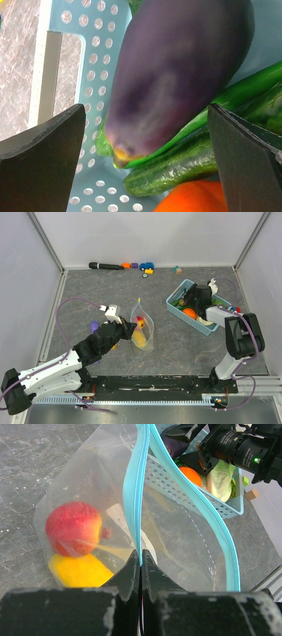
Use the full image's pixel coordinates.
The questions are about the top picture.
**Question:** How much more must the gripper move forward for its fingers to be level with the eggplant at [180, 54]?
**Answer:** 0.8 cm

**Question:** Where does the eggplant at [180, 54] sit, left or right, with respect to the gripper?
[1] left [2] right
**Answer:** 2

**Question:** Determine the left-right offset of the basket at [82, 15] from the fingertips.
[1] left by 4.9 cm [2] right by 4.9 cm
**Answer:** 1

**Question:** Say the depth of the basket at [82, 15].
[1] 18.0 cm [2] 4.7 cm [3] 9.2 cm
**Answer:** 1

